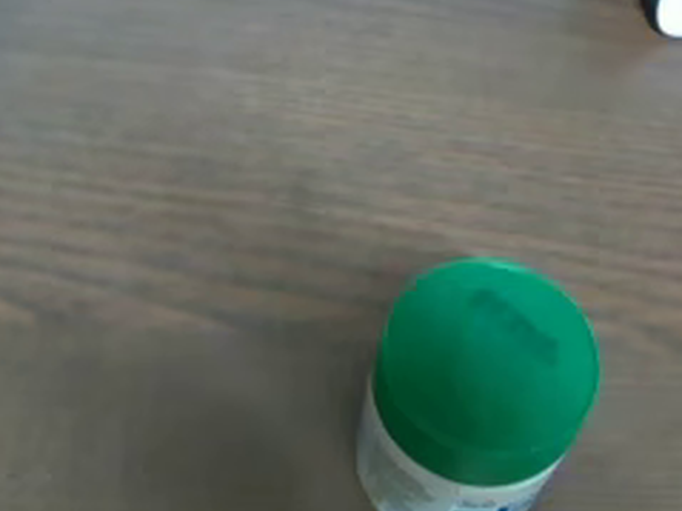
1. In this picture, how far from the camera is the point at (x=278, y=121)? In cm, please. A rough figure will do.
Looks like 43 cm.
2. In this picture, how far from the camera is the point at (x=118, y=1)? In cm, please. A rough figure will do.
Looks like 47 cm.
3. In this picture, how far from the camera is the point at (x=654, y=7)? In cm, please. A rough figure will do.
Looks like 47 cm.
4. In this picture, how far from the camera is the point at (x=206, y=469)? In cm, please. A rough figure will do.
Looks like 33 cm.
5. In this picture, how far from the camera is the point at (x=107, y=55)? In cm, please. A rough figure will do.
Looks like 44 cm.
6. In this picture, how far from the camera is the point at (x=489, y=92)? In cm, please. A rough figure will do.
Looks like 45 cm.
